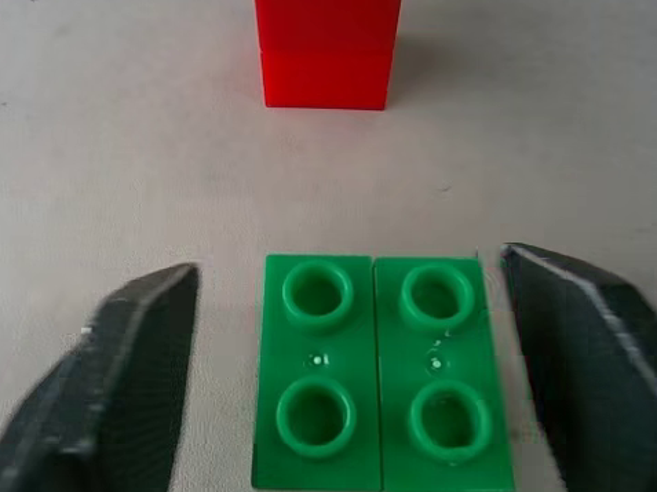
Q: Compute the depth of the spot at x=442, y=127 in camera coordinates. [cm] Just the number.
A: 14.6
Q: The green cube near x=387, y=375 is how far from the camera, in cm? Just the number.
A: 8.6
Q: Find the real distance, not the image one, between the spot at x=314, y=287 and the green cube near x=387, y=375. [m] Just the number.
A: 0.019
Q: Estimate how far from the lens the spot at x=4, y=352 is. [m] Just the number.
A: 0.115
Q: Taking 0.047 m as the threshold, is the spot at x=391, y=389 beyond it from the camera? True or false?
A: true
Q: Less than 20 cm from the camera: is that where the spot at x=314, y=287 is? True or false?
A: true
